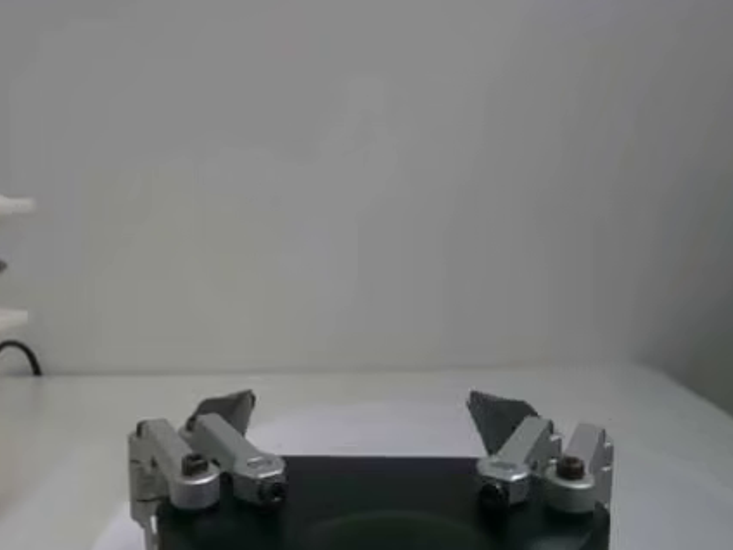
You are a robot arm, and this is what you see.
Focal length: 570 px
The camera sees the spot at pixel (282, 56) at a depth of 21.8 inches.
In this image, the spot at pixel (453, 26) is behind the spot at pixel (403, 540) by roughly 16.8 inches.
The distance between the lens and the spot at pixel (298, 267) is 23.3 inches.
The spot at pixel (642, 326) lies at roughly 24.3 inches from the camera.
The spot at pixel (351, 287) and the spot at pixel (453, 26) sit about 11.0 inches from each other.
The spot at pixel (351, 287) sits 23.6 inches from the camera.
